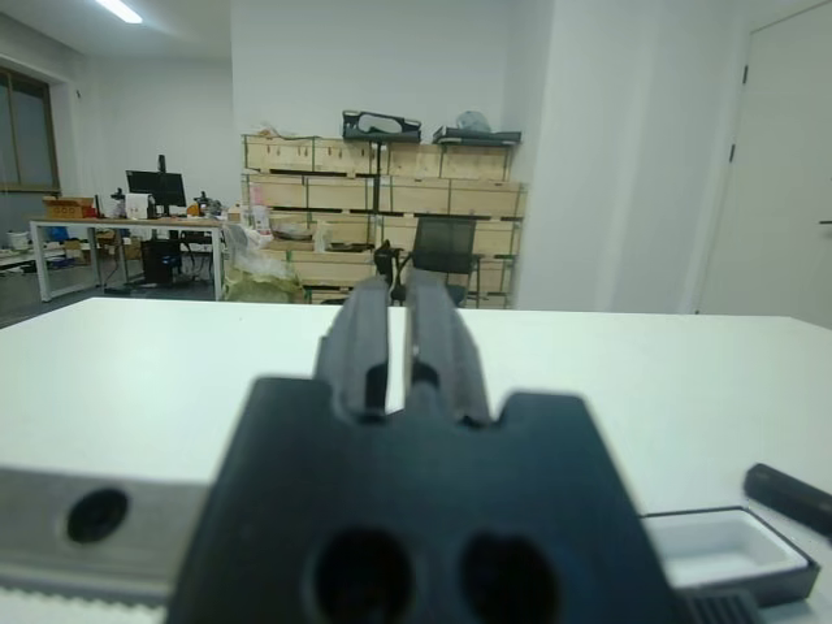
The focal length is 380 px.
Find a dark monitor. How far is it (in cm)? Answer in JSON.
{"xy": [165, 187], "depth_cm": 345.5}
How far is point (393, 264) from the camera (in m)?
2.739
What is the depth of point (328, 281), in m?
2.812
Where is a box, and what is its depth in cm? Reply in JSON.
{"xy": [68, 207], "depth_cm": 320.1}
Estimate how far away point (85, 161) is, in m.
4.223
